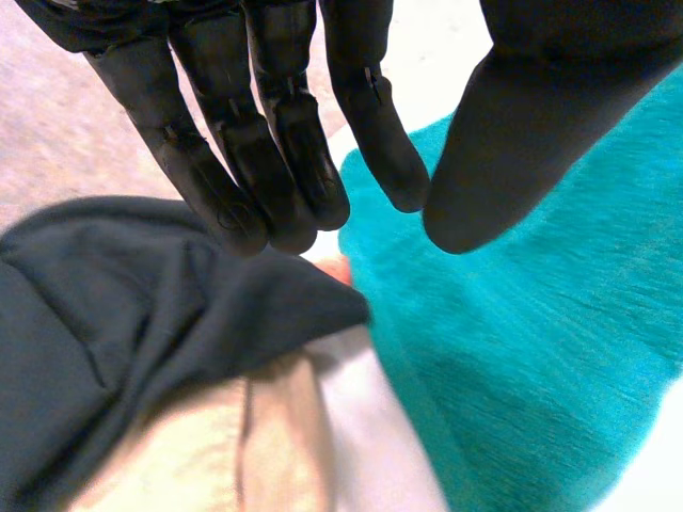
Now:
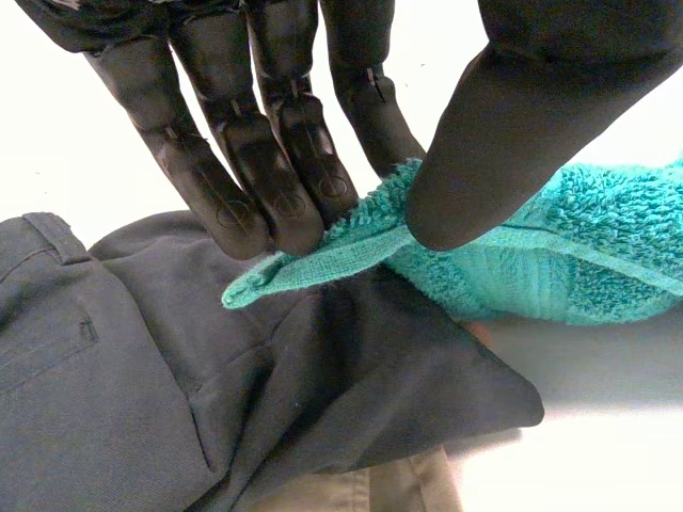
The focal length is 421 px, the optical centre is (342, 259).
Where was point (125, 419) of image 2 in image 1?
[30, 368]
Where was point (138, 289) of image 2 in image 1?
[30, 272]
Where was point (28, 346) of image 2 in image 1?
out of view
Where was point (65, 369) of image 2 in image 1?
out of view
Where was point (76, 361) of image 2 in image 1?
out of view
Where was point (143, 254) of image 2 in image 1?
[31, 242]
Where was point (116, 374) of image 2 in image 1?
[19, 338]
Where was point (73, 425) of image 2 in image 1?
out of view
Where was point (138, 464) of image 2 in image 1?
[44, 396]
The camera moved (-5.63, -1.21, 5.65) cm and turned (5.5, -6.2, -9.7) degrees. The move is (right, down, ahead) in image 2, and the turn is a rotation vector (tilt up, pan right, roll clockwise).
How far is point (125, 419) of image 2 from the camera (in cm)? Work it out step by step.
Same point in image 1: (30, 368)
Lens distortion: small
With the camera's turn undone = (30, 368) rotated by (-5.5, 6.2, 9.7) degrees = (73, 354)
Shift in y = 354 - 419 = -65 px
Pixels from centre = 354 - 259 = 95 px
Depth = (focal length × move down - pixels from centre × move ahead) / shift = (421 × (-1.21) - 95 × 5.65) / (-65) = (-509.41 - 536.75) / (-65) = -1046.16 / (-65) = 16.1 cm
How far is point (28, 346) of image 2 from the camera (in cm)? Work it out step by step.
Same point in image 1: out of view, so can't triangulate
Depth ≈ 17.5 cm
